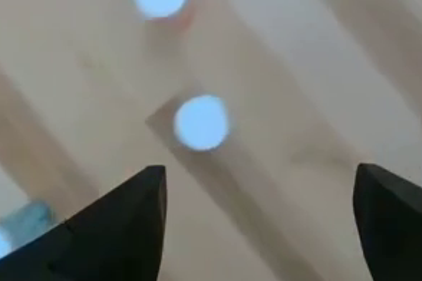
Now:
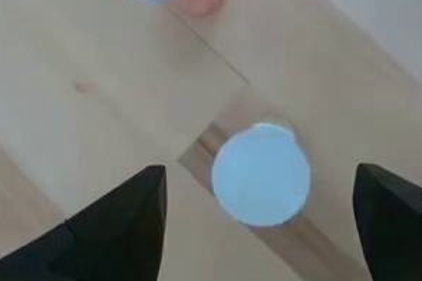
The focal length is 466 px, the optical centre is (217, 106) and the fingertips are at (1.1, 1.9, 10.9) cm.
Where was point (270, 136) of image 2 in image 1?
[208, 100]
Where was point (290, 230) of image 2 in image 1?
[207, 162]
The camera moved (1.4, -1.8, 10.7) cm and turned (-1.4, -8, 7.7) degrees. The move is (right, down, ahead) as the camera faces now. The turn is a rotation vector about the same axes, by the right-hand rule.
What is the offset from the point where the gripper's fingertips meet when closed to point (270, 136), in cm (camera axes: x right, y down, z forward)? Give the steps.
Same point in image 1: (208, 100)
Lens distortion: small
With the camera's turn undone = (208, 100) rotated by (1.4, 8, -7.7) degrees = (272, 85)
Disparity in y = 85 - 136 = -51 px
Pixels from centre = 85 - 106 = -21 px
Depth = (focal length × move down - pixels from centre × move ahead) / disparity = (466 × (-1.8) - (-21) × 10.7) / (-51) = (-838.8 - (-224.7)) / (-51) = -614.1 / (-51) = 12.0 cm
Right of the camera = (x - centre x) × depth / focal length = (270 - 217) × 12.0 / 466 = 1.4 cm
Down from the camera = (y - centre y) × depth / focal length = (136 - 106) × 12.0 / 466 = 0.8 cm
From the fingertips = (right, down, depth) - fingertips = (1.4, 0.8, 12.0) - (1.1, 1.9, 10.9) = (0.3, -1.1, 1.1) cm
Between the fingers? maybe
